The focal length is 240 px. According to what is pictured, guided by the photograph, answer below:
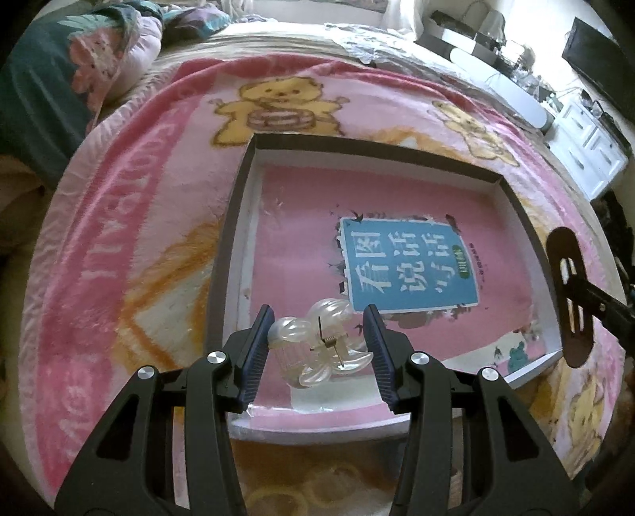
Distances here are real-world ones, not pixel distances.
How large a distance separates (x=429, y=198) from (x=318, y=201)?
4.72 inches

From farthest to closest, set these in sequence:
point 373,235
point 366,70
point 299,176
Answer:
point 366,70 → point 299,176 → point 373,235

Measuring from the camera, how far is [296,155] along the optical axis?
21.7cm

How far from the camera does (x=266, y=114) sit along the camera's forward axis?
28.1 cm

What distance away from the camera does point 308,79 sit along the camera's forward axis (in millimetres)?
352

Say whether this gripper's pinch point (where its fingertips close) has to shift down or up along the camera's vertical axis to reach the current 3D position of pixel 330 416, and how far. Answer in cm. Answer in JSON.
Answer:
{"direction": "down", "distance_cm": 6.4}

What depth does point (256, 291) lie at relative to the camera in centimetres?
16.3

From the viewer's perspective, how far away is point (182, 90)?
290 mm

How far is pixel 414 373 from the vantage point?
2.74 inches

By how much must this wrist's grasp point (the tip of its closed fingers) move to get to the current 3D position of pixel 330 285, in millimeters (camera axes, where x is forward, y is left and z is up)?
(40, -10, 12)

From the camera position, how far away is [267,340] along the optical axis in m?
0.101

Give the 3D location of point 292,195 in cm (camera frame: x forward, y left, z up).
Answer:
(21.0, 2.1, 5.1)

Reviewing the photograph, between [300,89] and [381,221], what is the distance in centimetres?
27.9

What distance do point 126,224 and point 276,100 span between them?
261 mm

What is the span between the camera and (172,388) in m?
0.062

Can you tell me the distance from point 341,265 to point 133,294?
165 mm

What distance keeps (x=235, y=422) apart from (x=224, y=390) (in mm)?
49

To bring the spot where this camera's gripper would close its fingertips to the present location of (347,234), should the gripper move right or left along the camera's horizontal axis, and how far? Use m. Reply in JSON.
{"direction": "right", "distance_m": 0.025}

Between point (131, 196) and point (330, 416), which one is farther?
point (131, 196)

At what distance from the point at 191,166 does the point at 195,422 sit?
24.0 centimetres

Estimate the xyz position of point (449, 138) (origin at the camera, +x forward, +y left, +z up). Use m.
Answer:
(0.326, -0.217, 0.187)

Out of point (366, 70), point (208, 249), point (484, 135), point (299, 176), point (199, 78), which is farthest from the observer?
point (366, 70)

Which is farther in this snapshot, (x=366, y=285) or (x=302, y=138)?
(x=302, y=138)

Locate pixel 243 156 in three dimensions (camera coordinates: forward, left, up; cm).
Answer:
(17.6, 5.7, 7.6)

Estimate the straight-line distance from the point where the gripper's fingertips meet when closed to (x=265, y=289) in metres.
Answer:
0.049

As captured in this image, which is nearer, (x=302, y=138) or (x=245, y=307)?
(x=245, y=307)

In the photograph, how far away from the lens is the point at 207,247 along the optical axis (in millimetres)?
177
